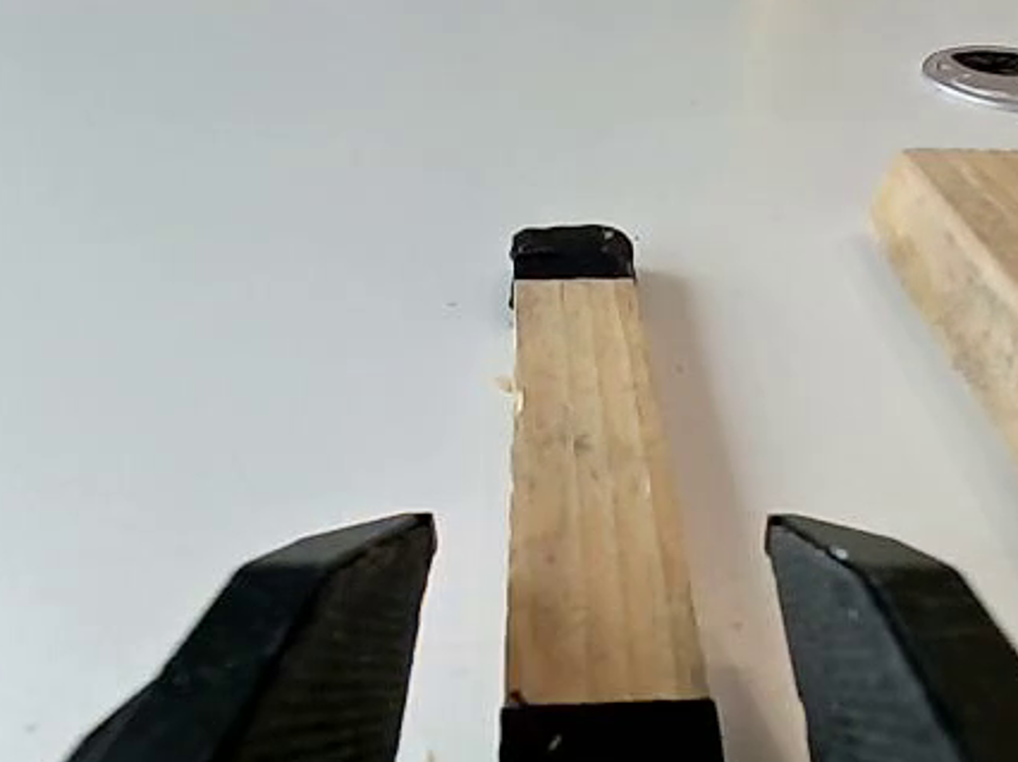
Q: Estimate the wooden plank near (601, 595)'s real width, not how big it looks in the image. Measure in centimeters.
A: 2.6
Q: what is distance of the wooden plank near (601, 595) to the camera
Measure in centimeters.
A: 10.3
